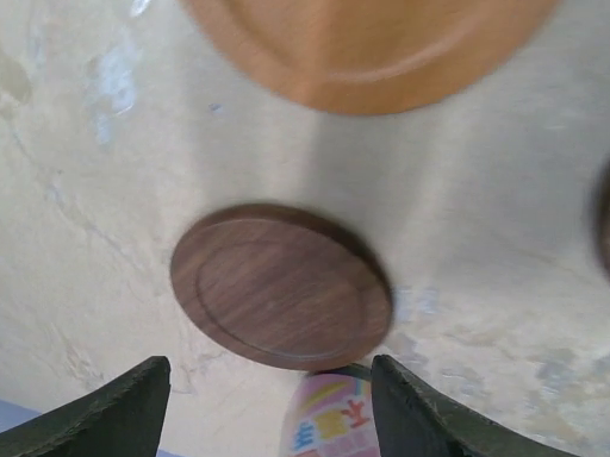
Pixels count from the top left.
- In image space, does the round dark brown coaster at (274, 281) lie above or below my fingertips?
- above
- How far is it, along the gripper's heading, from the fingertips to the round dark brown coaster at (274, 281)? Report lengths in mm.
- 39 millimeters
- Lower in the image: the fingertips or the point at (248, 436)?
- the point at (248, 436)
